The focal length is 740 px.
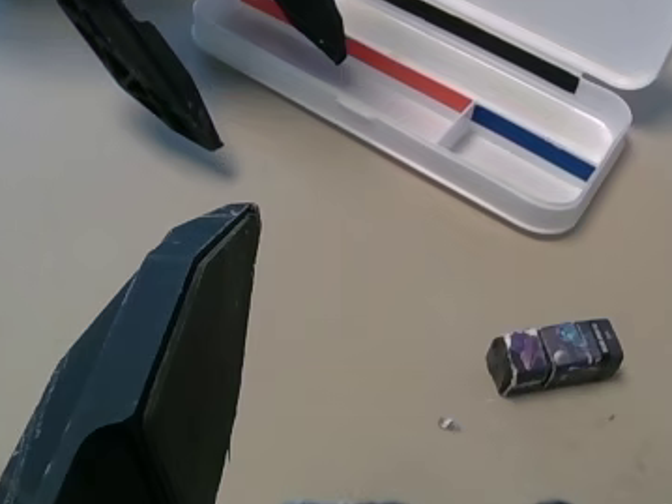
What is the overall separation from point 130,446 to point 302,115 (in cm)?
25.4

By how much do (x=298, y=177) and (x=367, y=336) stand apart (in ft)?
0.25

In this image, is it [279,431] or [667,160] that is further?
[667,160]

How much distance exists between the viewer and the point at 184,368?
0.09 meters

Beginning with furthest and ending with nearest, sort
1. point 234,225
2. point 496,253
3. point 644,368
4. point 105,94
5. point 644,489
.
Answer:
point 105,94
point 496,253
point 644,368
point 644,489
point 234,225

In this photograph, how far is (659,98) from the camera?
1.115ft

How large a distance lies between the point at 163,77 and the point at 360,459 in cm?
15.7

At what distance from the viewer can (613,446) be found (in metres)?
0.23

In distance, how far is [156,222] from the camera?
0.28 metres

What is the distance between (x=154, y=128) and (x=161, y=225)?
0.175 feet

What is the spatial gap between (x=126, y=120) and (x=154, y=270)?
22.7 centimetres

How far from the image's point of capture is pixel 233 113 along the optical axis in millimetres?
319

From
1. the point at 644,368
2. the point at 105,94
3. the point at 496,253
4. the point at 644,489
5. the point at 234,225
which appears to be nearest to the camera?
the point at 234,225

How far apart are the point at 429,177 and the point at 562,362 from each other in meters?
0.10

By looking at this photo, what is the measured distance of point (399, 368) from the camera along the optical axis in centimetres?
25.0

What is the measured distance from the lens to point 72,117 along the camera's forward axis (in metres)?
0.31

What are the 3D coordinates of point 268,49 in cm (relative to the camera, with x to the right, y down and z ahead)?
(-3.1, -9.3, 33.7)

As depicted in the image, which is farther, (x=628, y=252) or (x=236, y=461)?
(x=628, y=252)

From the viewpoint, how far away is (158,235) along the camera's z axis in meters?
0.28

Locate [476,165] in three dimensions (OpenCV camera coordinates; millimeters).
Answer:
(60, -37, 309)

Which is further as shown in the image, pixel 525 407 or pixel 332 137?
pixel 332 137

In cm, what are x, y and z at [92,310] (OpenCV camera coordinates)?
(-8.0, 1.9, 25.7)

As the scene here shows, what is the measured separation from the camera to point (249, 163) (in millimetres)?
300
